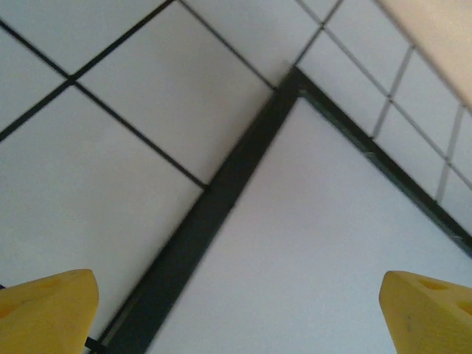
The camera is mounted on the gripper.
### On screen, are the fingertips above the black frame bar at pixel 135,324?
yes

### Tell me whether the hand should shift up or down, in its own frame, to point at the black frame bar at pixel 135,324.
down

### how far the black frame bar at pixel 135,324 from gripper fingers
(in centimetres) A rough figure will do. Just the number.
9

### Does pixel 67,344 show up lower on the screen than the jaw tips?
yes

